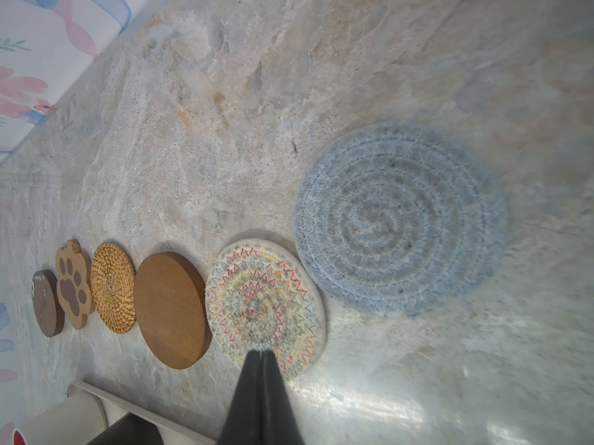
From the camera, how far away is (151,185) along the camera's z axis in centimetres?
24.1

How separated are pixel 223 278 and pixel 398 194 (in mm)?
141

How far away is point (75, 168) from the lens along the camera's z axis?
1.007 feet

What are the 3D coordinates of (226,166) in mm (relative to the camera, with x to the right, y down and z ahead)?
(-60, -44, 200)

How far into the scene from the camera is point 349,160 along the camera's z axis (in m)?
0.159

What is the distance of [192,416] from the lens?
0.243 meters

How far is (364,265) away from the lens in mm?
157

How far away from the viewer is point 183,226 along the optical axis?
0.742 ft

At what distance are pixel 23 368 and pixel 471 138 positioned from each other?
0.857 meters

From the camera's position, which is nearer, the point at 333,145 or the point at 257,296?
the point at 333,145

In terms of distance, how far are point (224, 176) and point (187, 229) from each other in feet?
0.211

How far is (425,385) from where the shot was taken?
15.4 centimetres

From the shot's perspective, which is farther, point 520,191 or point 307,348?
point 307,348

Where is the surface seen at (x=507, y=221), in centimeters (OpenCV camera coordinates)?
(9.7, -0.1, 13.5)

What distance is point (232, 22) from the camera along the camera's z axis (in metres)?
0.187

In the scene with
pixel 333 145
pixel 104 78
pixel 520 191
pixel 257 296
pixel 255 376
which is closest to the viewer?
pixel 255 376

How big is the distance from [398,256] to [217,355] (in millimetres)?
177

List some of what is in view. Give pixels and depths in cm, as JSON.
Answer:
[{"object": "pale blue-grey coaster", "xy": [400, 216], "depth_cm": 15.1}]
